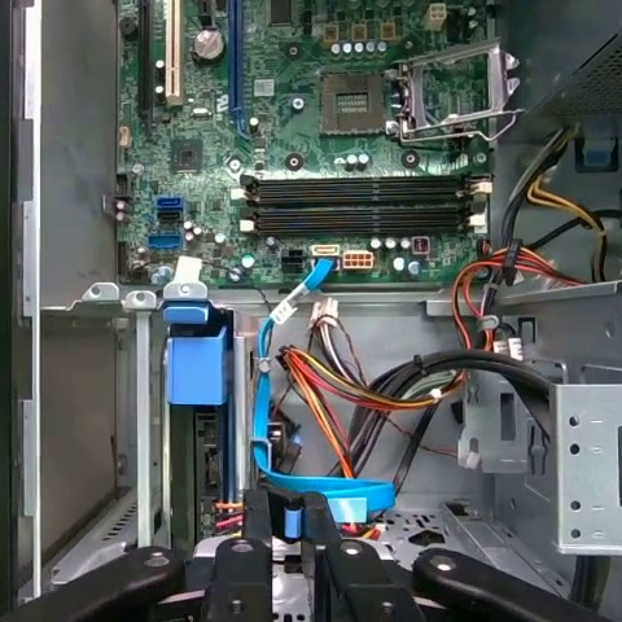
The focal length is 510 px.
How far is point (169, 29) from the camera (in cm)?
33.9
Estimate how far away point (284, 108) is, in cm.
34.4
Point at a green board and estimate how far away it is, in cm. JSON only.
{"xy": [191, 156], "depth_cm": 34.7}
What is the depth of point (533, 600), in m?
0.095
